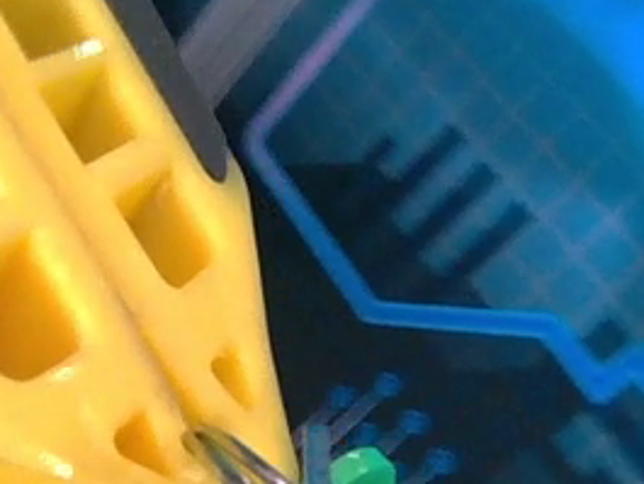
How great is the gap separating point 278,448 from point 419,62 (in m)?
0.712

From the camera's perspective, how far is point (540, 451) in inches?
26.26

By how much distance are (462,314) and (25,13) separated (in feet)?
2.125

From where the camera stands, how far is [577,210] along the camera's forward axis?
680mm

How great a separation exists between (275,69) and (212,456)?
799 mm

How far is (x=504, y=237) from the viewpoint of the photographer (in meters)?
0.709

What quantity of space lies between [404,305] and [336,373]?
82mm

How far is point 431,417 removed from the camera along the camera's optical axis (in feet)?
2.359

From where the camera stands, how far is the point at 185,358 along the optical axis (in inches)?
3.21

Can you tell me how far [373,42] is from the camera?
0.803 metres

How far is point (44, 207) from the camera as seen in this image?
7.6 centimetres

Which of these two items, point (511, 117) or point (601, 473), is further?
point (511, 117)

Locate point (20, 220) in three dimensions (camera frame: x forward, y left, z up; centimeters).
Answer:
(7.4, 2.3, 0.2)

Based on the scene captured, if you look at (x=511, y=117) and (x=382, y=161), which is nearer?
(x=511, y=117)

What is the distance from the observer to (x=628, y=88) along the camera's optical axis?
67.2 centimetres

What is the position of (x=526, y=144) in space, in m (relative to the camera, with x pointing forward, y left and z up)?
(0.711, -0.151, 0.072)

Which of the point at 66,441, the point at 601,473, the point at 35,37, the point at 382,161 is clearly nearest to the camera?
the point at 66,441

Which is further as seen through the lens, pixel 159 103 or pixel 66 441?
pixel 159 103

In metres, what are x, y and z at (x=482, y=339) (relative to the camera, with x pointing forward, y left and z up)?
(0.706, -0.119, -0.072)

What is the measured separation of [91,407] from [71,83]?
0.030 m

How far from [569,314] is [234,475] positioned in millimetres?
619

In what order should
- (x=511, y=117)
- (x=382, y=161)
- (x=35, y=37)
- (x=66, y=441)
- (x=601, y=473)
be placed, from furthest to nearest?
(x=382, y=161) → (x=511, y=117) → (x=601, y=473) → (x=35, y=37) → (x=66, y=441)

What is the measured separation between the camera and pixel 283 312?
0.815m
